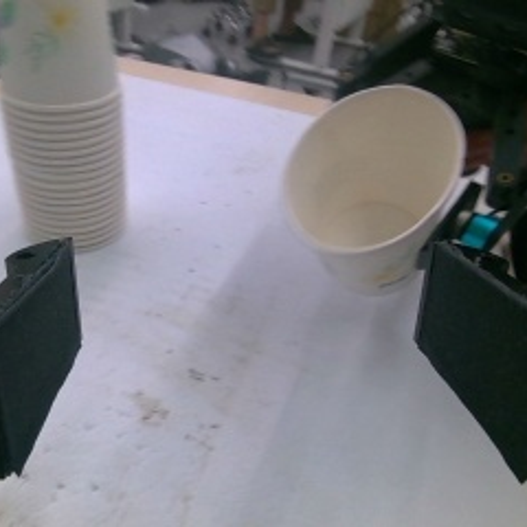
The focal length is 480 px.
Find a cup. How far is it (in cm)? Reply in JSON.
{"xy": [372, 170], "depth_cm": 24.2}
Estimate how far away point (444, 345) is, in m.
0.10
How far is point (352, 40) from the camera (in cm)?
308.7
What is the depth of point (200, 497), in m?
0.20
